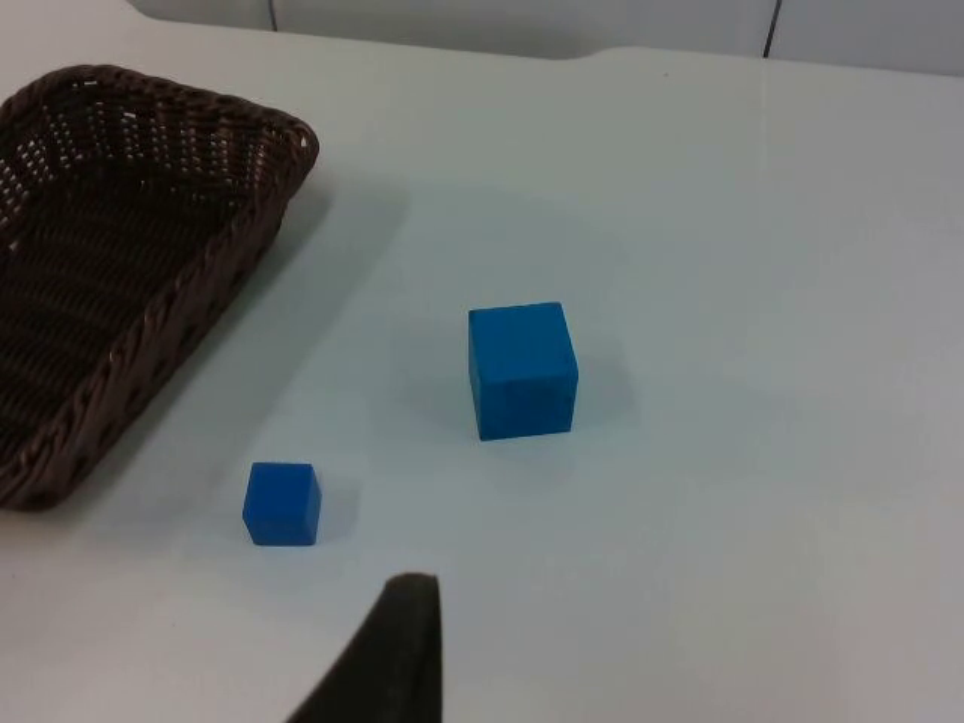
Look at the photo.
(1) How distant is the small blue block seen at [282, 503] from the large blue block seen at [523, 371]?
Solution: Measured point to point, the large blue block seen at [523, 371] and the small blue block seen at [282, 503] are 131 millimetres apart.
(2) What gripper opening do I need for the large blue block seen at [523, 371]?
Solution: From the image, the width of the large blue block seen at [523, 371] is estimated at 53 millimetres.
